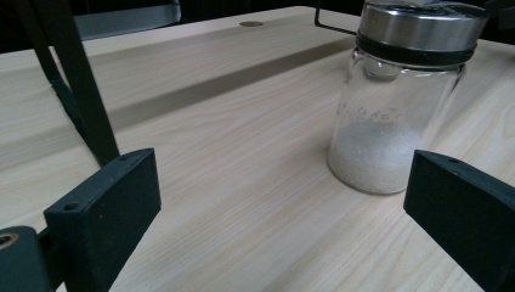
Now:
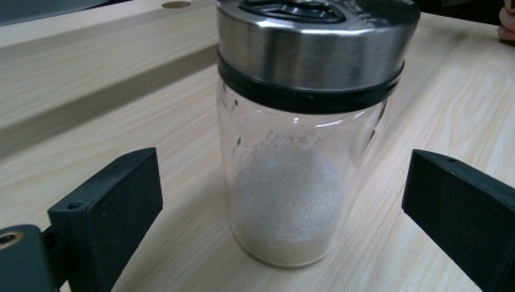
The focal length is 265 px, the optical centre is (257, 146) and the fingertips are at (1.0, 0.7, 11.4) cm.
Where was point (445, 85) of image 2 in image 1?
[498, 96]
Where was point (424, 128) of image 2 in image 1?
[479, 124]
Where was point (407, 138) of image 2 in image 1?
[464, 129]
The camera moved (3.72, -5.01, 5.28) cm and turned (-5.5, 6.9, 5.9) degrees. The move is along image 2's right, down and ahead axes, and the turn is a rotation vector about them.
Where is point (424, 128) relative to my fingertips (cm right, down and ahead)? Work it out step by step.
In image 1: (479, 124)
Lens distortion: small
Without the rotation = (479, 124) rotated by (5.5, -6.9, -5.9) degrees = (428, 81)
Disparity in y = 81 − 128 = -47 px
Pixels from centre = 81 − 146 = -65 px
Depth = (focal length × move down − pixels from centre × move ahead) ÷ disparity = (265 × (-5.01) − (-65) × 5.28) ÷ (-47) = (-1327.65 − (-343.2)) ÷ (-47) = -984.45 ÷ (-47) = 20.9 cm
Right of the camera ≈ 13.3 cm
Down from the camera ≈ -1.4 cm
From the fingertips = (right, down, depth) − fingertips = (13.3, -1.4, 20.9) − (1.0, 0.7, 11.4) = (12.3, -2.1, 9.5) cm
Between the fingers? no
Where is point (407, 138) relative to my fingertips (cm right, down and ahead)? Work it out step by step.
In image 1: (464, 129)
Lens distortion: small
Without the rotation = (464, 129) rotated by (5.5, -6.9, -5.9) degrees = (415, 87)
Disparity in y = 87 − 138 = -51 px
Pixels from centre = 87 − 146 = -59 px
Depth = (focal length × move down − pixels from centre × move ahead) ÷ disparity = (265 × (-5.01) − (-59) × 5.28) ÷ (-51) = (-1327.65 − (-311.52)) ÷ (-51) = -1016.13 ÷ (-51) = 19.9 cm
Right of the camera = (x − centre x) × depth ÷ focal length = (407 − 257) × 19.9 ÷ 265 = 11.3 cm
Down from the camera = (y − centre y) × depth ÷ focal length = (138 − 146) × 19.9 ÷ 265 = -0.6 cm
From the fingertips = (right, down, depth) − fingertips = (11.3, -0.6, 19.9) − (1.0, 0.7, 11.4) = (10.3, -1.3, 8.5) cm
Between the fingers? no
